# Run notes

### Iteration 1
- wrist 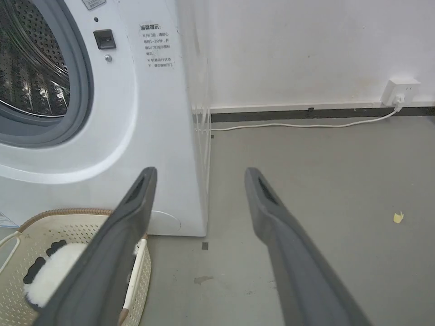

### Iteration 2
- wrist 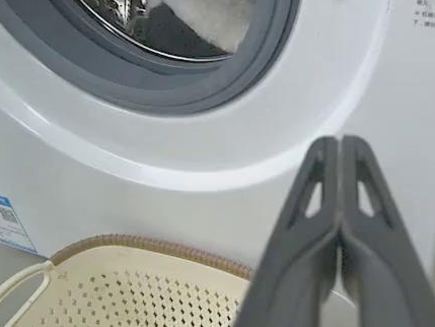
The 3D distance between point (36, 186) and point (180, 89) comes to 27.6 centimetres.
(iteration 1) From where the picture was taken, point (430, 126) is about 87.5 centimetres away.
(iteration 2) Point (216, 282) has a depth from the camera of 57.2 centimetres.
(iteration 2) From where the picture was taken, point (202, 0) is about 57.9 centimetres away.
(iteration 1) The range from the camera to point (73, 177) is 41.1 centimetres.
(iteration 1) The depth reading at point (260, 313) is 46.4 centimetres.
